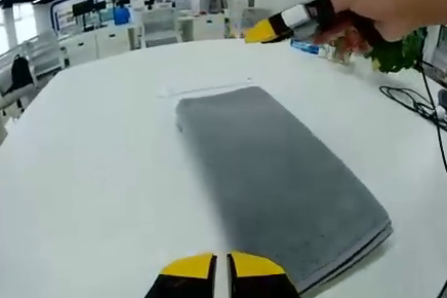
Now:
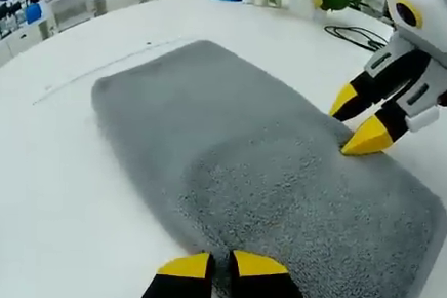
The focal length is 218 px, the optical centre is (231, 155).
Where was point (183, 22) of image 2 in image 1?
[271, 66]
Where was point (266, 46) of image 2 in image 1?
[330, 98]
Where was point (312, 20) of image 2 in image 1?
[370, 79]
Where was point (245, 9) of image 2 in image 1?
[319, 63]
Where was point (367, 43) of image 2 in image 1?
[413, 105]
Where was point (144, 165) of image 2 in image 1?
[256, 148]
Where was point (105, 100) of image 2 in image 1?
[228, 110]
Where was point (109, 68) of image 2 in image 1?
[220, 90]
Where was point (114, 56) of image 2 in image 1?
[222, 81]
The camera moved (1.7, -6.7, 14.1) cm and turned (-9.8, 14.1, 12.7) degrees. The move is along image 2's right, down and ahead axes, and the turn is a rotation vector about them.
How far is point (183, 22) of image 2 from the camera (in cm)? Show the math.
Same point in image 1: (271, 66)
Lens distortion: too large to triangulate
Depth by eye ≈ 46.0 cm
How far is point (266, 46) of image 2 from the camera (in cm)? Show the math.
Same point in image 1: (330, 98)
Lens distortion: too large to triangulate
Depth by eye ≈ 35.6 cm
